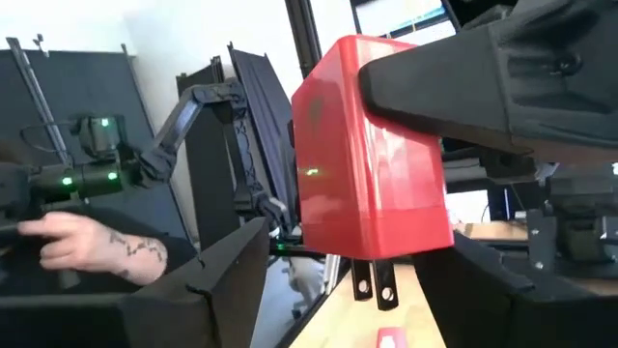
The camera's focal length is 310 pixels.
To touch the red block seen at 368,160, the robot must shift its gripper 0 cm to the right, 3 cm up and 2 cm back.
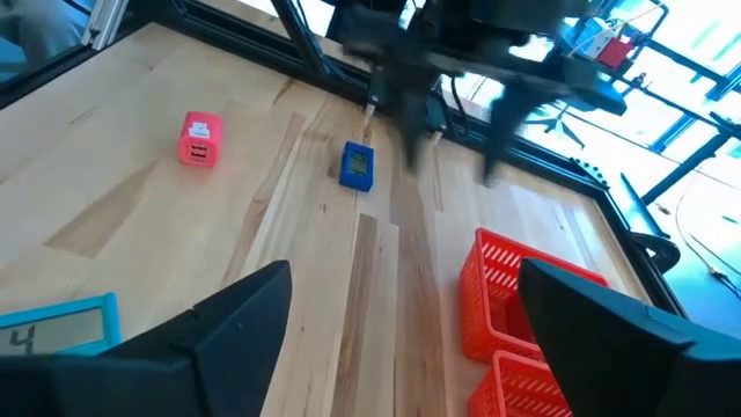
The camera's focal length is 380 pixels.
To touch the basket seen at 518,392, the robot must shift its gripper 10 cm to the right, 18 cm down and 12 cm forward.
